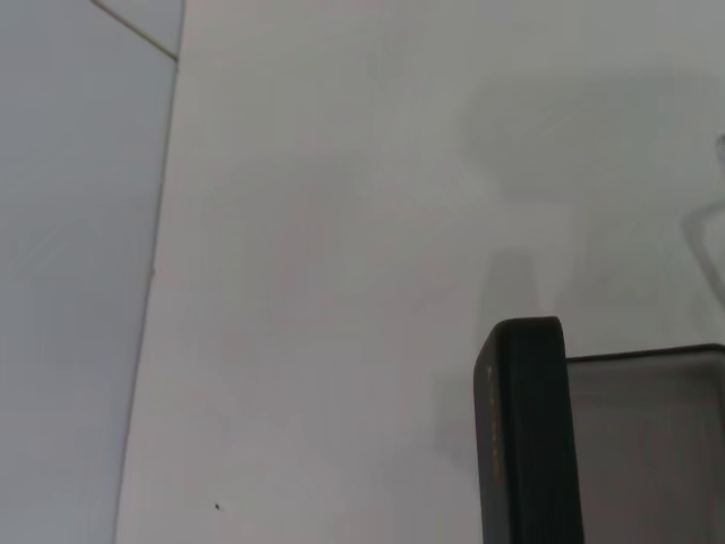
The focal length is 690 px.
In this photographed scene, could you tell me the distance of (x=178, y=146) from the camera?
44.2 centimetres

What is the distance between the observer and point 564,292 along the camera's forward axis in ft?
0.938

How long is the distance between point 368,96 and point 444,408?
177 mm

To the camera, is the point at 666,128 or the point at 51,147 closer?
the point at 666,128

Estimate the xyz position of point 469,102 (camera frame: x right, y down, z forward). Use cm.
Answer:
(5.6, -8.5, 34.1)

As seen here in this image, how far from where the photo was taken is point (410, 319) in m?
0.319

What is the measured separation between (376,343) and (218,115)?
197 millimetres

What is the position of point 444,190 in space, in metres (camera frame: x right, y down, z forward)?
(0.043, -0.041, 0.333)

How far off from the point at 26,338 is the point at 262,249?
0.125 metres

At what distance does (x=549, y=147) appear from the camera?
311 mm

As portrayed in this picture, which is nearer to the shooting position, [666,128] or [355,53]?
[666,128]

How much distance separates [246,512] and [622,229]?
21.3 centimetres

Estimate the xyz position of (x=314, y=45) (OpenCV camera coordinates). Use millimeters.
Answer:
(-24, -135, 407)

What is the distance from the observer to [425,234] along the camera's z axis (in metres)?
0.331

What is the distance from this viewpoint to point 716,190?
0.269m

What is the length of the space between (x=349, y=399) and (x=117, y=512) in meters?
0.152

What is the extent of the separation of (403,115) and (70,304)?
0.200 metres

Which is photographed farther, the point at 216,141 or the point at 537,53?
the point at 216,141

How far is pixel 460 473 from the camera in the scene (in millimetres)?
283

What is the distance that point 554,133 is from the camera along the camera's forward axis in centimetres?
31.2

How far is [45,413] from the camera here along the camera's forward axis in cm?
34.5
